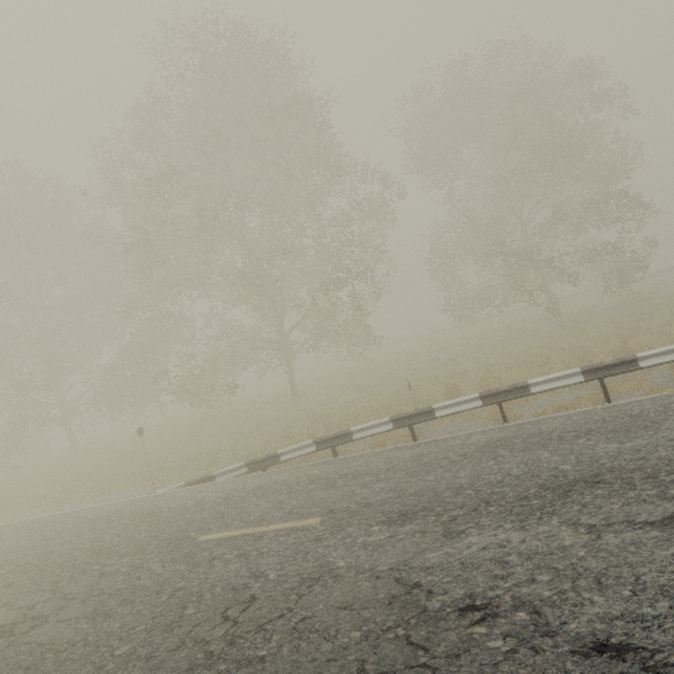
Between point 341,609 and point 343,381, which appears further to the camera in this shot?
point 343,381

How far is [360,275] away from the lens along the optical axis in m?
21.3

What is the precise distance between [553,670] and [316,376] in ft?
112

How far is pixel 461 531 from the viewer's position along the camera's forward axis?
18.1 feet

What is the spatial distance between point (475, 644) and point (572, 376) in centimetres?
668

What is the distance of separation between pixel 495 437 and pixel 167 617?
602cm

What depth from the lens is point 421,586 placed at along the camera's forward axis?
4.73 meters

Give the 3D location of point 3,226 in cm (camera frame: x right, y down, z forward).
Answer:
(-1783, -596, 2374)

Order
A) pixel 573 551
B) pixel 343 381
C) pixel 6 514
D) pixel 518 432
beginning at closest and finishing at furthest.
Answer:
pixel 573 551 < pixel 518 432 < pixel 6 514 < pixel 343 381

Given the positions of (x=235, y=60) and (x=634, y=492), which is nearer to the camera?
(x=634, y=492)

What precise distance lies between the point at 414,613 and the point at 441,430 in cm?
705

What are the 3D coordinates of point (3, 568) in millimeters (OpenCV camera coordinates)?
(-6563, 4490, 9348)

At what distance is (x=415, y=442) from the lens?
10118 mm

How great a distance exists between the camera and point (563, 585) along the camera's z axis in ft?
13.6

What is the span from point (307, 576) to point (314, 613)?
0.72 meters

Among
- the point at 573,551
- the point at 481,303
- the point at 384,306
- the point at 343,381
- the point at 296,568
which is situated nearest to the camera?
the point at 573,551

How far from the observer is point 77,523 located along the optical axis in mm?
11362

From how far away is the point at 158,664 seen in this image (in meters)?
4.80

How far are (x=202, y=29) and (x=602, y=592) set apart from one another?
2224 centimetres

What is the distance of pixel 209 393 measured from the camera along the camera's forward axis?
22.6 metres

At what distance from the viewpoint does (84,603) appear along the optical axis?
6629mm

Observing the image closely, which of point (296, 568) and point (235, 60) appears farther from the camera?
point (235, 60)

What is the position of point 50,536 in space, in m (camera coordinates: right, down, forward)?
(-6.54, 4.50, 10.78)
